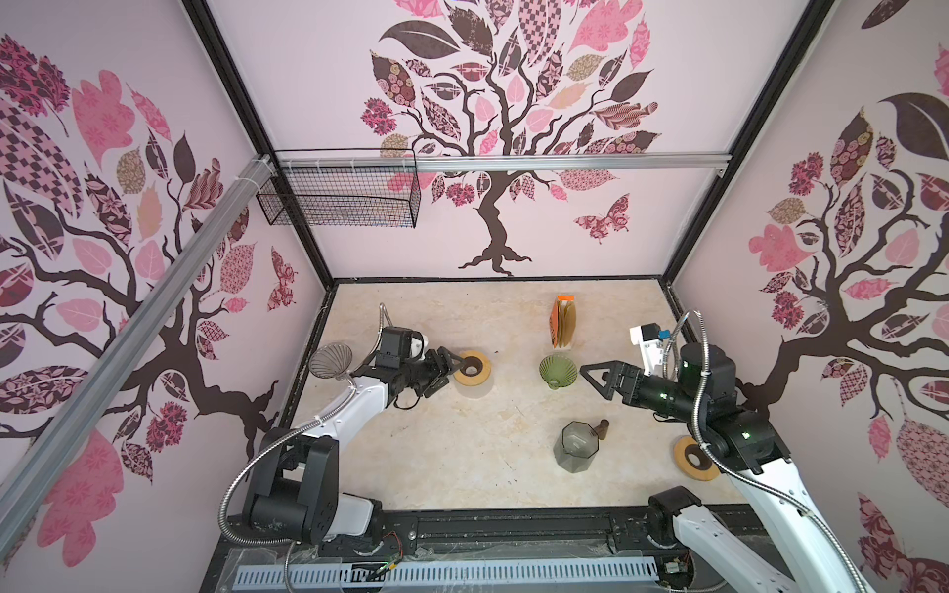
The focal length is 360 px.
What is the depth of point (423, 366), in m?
0.778
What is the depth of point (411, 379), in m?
0.748
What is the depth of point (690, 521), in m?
0.621
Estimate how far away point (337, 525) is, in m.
0.548
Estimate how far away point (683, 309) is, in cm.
121.5
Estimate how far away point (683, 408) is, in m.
0.550
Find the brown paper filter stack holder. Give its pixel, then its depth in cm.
(562, 318), 103.2 cm
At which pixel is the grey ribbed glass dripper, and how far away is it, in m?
(328, 361), 0.968 m
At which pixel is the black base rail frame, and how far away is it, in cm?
(518, 534), 76.6 cm
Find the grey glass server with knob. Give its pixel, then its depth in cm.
(577, 446), 91.7 cm
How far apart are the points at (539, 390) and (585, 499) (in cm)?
27.6
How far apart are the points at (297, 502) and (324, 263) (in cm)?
90.8
